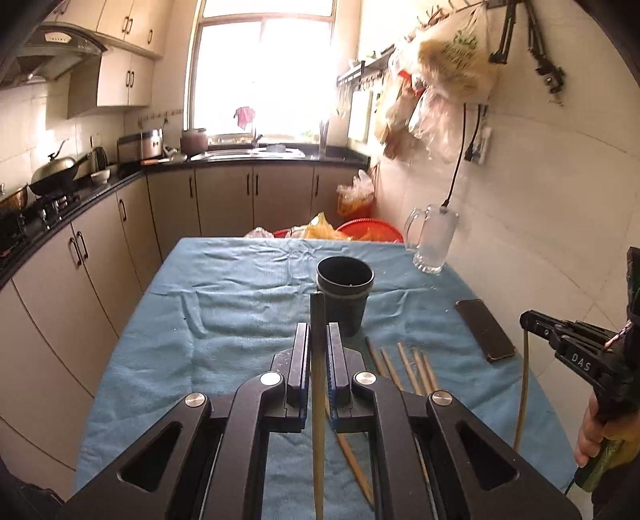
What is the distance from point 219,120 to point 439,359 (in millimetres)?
2152

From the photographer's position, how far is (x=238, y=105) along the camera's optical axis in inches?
63.73

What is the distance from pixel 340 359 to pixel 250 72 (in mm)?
2190

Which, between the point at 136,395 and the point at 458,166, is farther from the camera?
the point at 458,166

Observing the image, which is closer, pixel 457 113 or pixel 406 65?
pixel 406 65

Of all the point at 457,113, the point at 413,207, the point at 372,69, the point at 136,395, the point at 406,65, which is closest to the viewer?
the point at 136,395

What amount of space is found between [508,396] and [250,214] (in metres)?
1.541

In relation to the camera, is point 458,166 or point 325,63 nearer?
point 458,166

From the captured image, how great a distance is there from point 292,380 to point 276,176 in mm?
1462

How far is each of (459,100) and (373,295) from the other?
598mm

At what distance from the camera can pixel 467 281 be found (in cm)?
66.2

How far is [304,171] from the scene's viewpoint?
140.5 centimetres

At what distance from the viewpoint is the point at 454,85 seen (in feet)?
1.437

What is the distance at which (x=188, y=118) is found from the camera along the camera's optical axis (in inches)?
60.99

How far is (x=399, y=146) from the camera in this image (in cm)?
100.8

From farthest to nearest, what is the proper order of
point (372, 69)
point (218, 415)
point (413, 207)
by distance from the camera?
1. point (372, 69)
2. point (413, 207)
3. point (218, 415)

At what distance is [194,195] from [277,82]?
3.758ft

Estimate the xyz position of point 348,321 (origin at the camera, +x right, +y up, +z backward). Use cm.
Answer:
(4.3, -7.9, -34.7)

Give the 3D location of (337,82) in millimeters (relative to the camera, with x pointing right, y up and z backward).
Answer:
(147, 1428, -1517)

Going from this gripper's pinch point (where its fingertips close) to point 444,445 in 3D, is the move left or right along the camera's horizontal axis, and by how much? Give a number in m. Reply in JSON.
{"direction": "right", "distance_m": 0.034}

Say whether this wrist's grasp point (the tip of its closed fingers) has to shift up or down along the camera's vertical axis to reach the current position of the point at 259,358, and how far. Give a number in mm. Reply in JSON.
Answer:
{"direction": "down", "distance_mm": 92}

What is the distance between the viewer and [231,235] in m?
1.562

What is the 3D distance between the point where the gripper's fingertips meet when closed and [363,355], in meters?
0.240

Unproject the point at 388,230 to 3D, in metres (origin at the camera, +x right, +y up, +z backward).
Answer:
(0.295, 0.152, -1.006)

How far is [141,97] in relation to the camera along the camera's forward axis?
116.2cm

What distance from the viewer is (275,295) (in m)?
0.436

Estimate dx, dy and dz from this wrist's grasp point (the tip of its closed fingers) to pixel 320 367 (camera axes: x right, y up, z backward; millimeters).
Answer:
(1, -12, 22)
